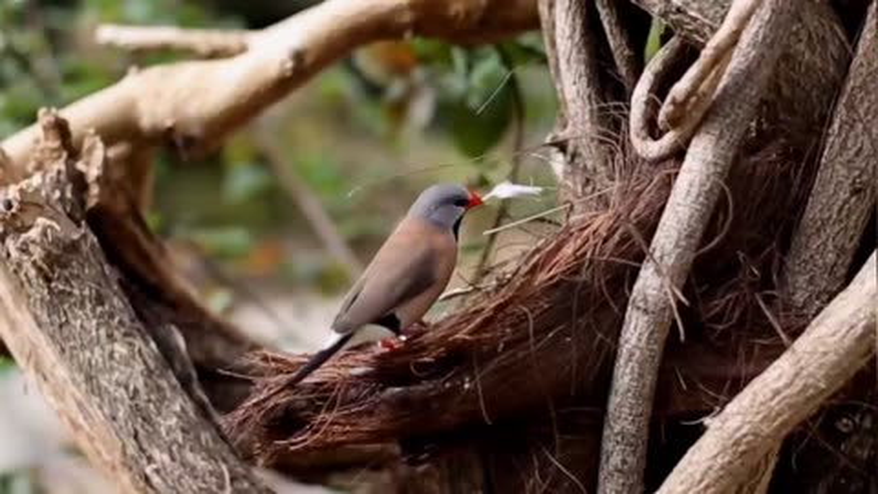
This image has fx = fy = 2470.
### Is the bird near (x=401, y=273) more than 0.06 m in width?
Nope

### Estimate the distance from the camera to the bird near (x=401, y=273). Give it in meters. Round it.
1.2 m

